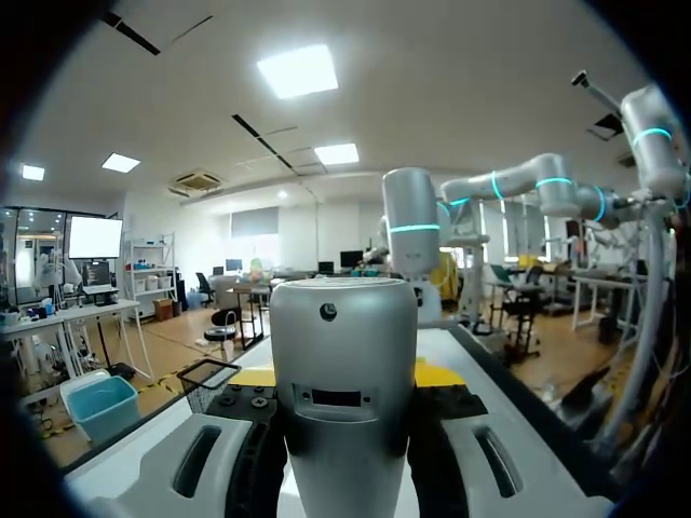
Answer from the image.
**Which is closer to where the photo was taken from, the spot at pixel (439,128) or the spot at pixel (427,141)?
Options: the spot at pixel (439,128) | the spot at pixel (427,141)**
the spot at pixel (439,128)

**How far back from the lens is the spot at pixel (270,288)?
Options: 2.22 m | 6.66 m | 3.85 m**
2.22 m

**How far back from the lens is the spot at pixel (412,256)?
Options: 0.38 m | 0.56 m**
0.38 m

**How far is the spot at pixel (288,131) from where the picture was taken?
Options: 1.39 m | 4.25 m | 0.79 m | 2.43 m**
2.43 m

**Could you estimate how far the spot at pixel (216,369) is from the camera?
Options: 0.28 m | 0.43 m**
0.28 m

**i need the depth for the spot at pixel (459,106)
Options: 1.83 m | 6.28 m | 3.39 m**
1.83 m

